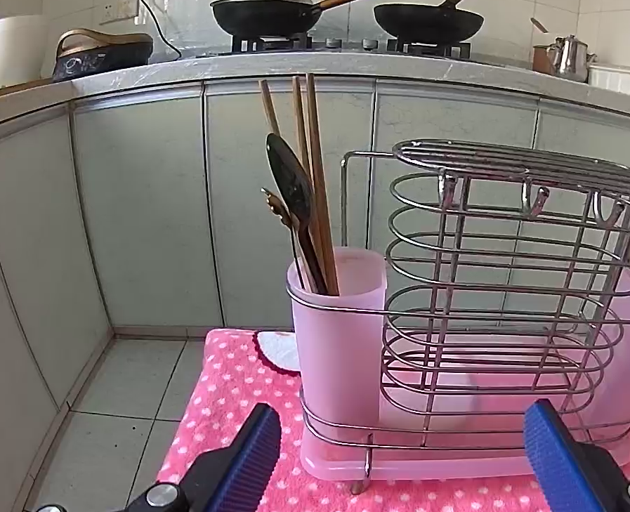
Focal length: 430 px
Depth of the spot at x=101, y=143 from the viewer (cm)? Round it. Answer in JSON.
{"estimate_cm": 99}

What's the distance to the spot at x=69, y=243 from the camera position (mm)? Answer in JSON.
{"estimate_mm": 1012}

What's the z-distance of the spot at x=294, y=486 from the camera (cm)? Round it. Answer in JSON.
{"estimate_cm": 29}

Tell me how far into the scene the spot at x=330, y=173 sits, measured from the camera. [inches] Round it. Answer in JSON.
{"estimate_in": 40}

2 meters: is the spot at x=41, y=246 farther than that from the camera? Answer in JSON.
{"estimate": false}

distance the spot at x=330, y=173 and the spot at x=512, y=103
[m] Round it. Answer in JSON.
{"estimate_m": 0.46}

